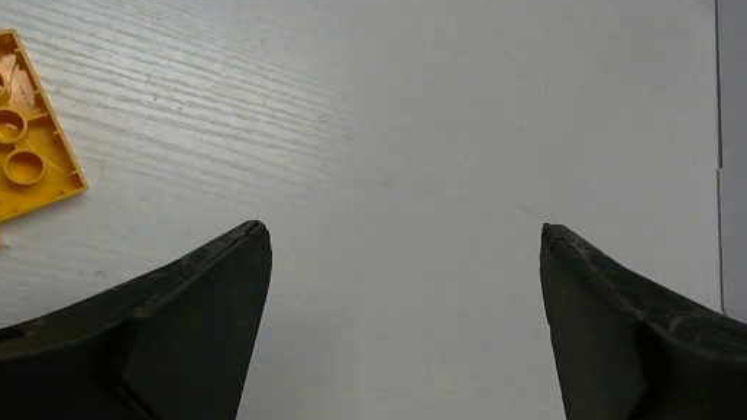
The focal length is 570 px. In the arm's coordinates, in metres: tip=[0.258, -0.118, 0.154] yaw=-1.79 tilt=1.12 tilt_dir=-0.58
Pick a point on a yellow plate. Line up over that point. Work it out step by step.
Yellow plate: at (22, 131)
Spot straight below the gripper: (234, 235)
Error right in the image ~ -0.085 m
Error up in the image ~ 0.037 m
Image right, in the arm's axes = (cos(yaw), sin(yaw)) = (cos(-1.79), sin(-1.79)) = (-0.217, -0.976)
Image up, in the arm's axes = (-sin(yaw), cos(yaw)) = (0.976, -0.217)
Move = error right * image right + error up * image up = -0.085 * (-0.217, -0.976) + 0.037 * (0.976, -0.217) = (0.055, 0.075) m
New position = tip + move = (0.258, -0.118) + (0.055, 0.075) = (0.313, -0.043) m
Distance to move = sqrt(0.055**2 + 0.075**2) = 0.093 m
Lined up already (within 0.02 m)? 0.093 >= 0.02, so no
